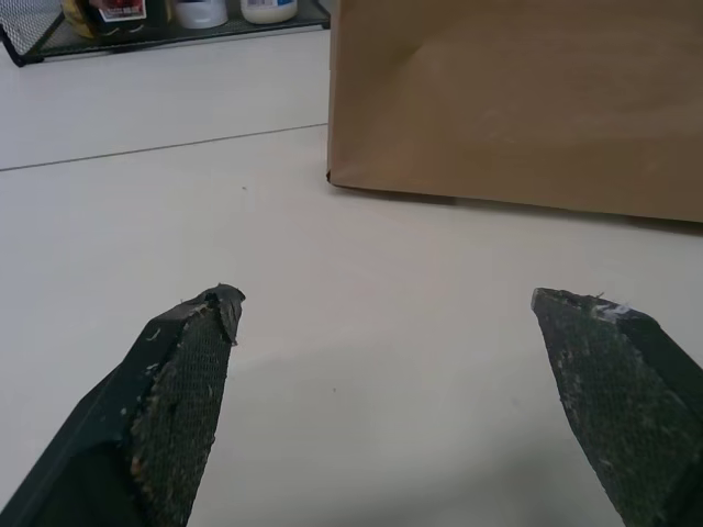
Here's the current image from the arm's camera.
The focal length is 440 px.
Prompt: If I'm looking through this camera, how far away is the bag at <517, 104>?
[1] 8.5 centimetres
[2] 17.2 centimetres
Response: 2

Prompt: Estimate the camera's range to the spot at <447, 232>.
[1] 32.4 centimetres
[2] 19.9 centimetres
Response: 2

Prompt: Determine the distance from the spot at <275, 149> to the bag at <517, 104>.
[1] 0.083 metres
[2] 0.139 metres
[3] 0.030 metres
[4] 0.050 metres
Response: 2

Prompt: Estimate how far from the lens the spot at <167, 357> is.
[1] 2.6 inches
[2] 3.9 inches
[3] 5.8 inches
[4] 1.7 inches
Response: 1

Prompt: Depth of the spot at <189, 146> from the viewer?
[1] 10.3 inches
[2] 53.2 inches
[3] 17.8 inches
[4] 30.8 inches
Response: 1

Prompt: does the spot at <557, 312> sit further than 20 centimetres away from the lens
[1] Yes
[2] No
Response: 2

